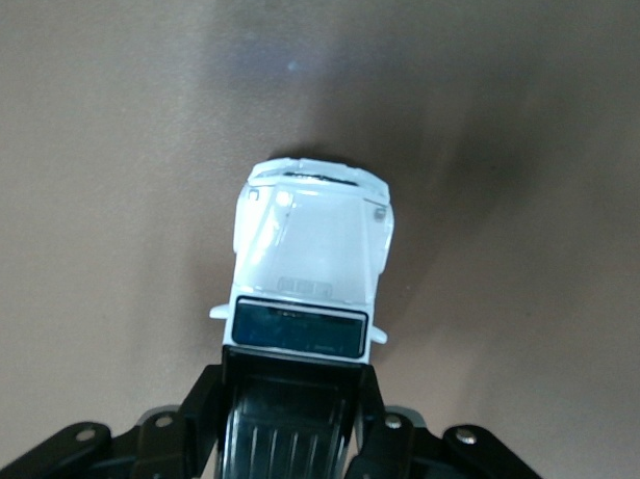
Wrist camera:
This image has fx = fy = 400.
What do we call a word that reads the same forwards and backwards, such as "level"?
A word that reads the same in both directions is called a palindrome.
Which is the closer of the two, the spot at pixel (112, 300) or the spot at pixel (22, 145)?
The spot at pixel (22, 145)
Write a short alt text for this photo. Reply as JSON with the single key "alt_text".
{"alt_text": "A white toy vehicle held between black gripper fingers above a plain greyish-brown surface"}
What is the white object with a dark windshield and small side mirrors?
A toy car
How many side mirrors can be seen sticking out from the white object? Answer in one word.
Two
